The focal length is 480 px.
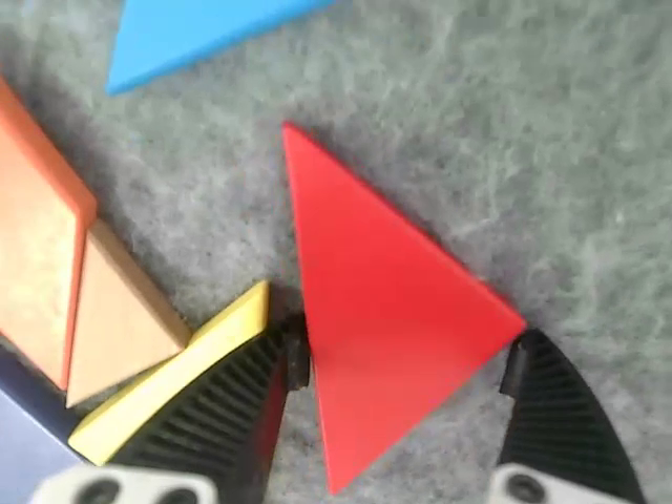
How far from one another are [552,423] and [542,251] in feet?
0.119

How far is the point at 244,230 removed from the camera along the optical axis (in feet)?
0.349

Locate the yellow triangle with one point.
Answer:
[173,382]

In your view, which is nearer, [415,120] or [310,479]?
[415,120]

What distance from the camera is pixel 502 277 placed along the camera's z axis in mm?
107

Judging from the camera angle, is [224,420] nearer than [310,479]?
Yes

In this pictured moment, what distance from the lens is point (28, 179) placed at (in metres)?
0.093

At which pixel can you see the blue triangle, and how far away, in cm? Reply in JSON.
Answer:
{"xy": [201, 27], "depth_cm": 8.1}

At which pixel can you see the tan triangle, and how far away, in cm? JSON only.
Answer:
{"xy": [116, 309], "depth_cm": 10.7}

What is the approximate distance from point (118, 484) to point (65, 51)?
0.078 m

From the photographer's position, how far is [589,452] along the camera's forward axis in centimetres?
8.0

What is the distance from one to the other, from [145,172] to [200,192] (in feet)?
0.039

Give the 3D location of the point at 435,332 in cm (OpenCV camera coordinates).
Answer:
(2.4, 1.9, 10.7)

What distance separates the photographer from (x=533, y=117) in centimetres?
9.3

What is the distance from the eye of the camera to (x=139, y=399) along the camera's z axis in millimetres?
118

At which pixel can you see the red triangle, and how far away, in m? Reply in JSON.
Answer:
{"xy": [389, 316], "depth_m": 0.106}

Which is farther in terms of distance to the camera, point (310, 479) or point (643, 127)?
point (310, 479)

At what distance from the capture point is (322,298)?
0.344 ft

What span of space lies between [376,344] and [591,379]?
0.181ft

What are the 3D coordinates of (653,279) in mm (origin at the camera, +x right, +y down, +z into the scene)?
(71, 7, 106)

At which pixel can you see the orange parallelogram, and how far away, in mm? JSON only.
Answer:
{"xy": [36, 243], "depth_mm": 99}

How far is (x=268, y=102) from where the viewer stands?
0.308ft
